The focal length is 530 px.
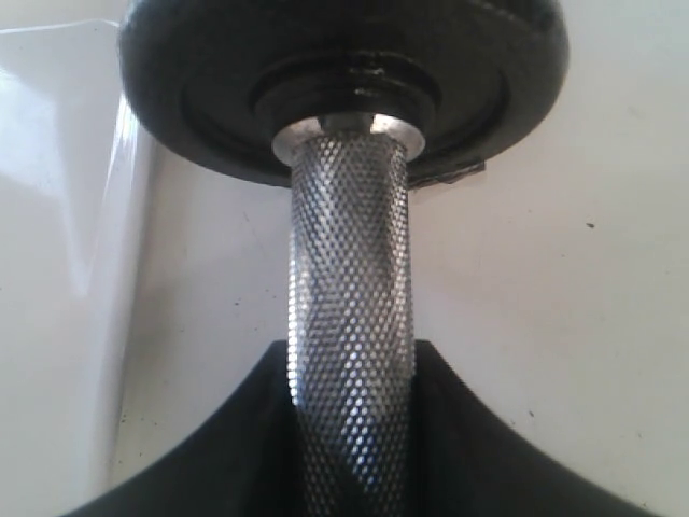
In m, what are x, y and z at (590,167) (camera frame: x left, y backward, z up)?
(-0.073, -0.158, 0.020)

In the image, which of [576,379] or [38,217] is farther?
[38,217]

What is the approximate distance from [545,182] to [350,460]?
0.359 feet

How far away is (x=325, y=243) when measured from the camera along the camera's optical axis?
0.309 ft

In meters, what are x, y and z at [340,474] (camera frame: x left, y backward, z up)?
(0.000, -0.085, -0.038)

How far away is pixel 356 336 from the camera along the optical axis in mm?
90

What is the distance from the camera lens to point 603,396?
143 millimetres

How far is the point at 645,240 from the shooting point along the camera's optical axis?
0.492 ft

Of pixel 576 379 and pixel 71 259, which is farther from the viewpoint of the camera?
pixel 71 259

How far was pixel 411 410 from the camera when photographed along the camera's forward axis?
9.1 cm

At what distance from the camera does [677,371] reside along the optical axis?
14.0 centimetres

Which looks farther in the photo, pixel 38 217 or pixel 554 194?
pixel 38 217

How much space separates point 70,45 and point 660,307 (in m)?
0.224

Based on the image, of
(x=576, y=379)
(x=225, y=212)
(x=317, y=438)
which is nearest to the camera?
(x=317, y=438)

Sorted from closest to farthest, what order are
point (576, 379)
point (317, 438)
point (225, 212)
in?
1. point (317, 438)
2. point (576, 379)
3. point (225, 212)

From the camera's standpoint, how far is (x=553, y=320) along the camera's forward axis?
0.150m

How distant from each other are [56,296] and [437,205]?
0.131 metres

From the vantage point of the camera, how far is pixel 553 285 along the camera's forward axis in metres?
0.153

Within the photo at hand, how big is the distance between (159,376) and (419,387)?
105 mm

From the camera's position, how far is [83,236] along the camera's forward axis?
0.185 meters

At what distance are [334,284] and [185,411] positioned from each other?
0.097 m

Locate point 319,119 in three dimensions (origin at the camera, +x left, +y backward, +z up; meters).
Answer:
(0.004, -0.096, 0.021)

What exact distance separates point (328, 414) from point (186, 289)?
10.0cm
